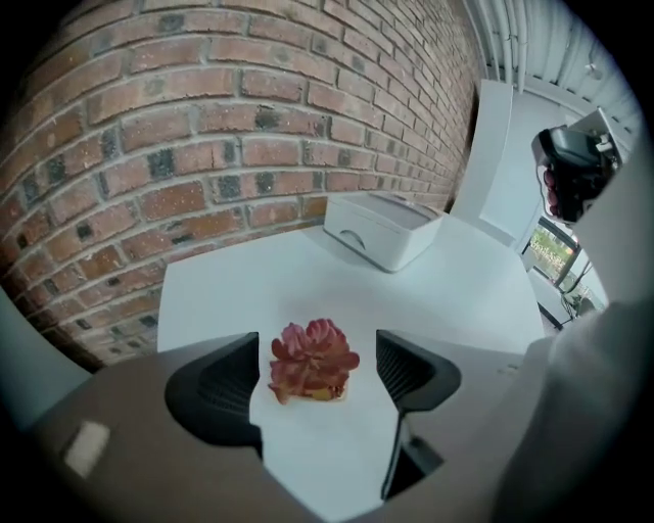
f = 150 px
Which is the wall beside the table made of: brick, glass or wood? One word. Brick
Work out how far point x=433, y=186 is from the camera's viewpoint. No need to be exact. Tell me briefly. Somewhere near 77 centimeters.
what is distance of the white table at x=450, y=297 to the camera
No need to be exact. Tell me briefly. Approximately 22 centimeters.
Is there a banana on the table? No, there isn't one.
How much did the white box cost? Can't tell from the photo.
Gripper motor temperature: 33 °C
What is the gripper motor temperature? 33 °C
distance camera point x=402, y=146
No need to be exact. Tell me briefly. It's 43 centimeters away.
